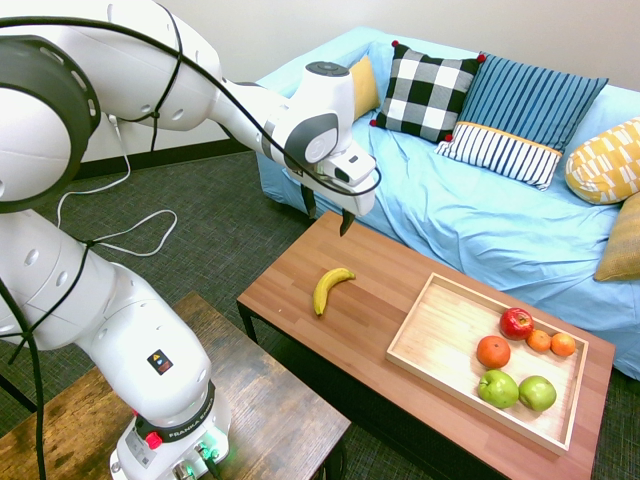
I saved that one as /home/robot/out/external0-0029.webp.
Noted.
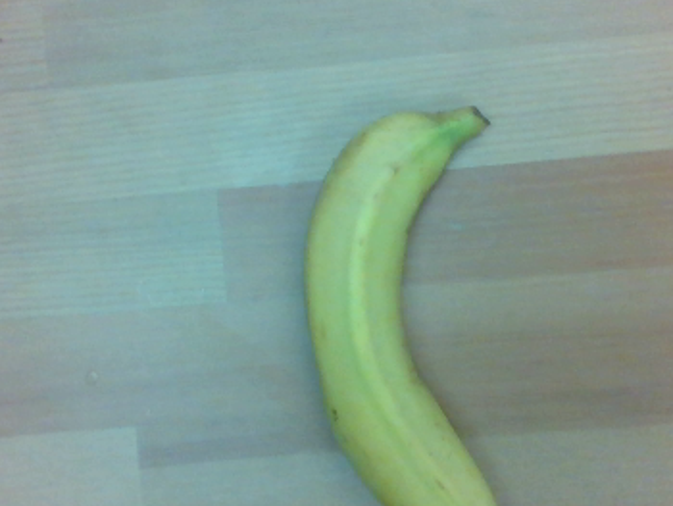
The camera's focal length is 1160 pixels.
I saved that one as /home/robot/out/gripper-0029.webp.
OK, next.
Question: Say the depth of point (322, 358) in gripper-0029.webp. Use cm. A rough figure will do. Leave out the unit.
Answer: 41

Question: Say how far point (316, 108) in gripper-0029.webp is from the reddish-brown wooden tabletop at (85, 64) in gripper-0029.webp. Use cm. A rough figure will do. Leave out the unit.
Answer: 9

